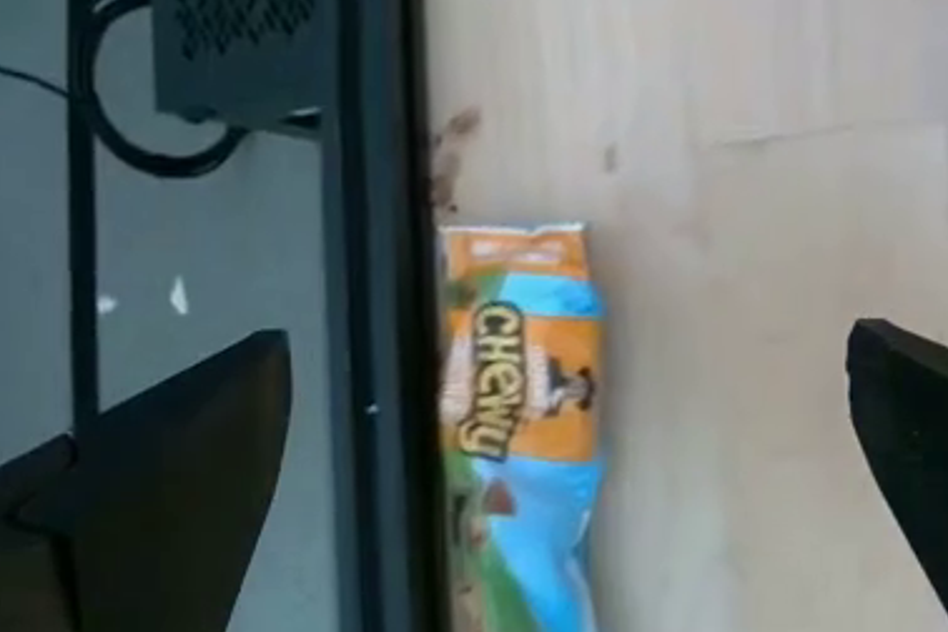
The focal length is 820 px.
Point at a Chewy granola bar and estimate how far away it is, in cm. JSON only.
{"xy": [520, 427], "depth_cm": 16.4}
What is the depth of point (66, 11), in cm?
150.9
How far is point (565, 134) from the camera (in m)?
0.183
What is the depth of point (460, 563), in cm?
16.6
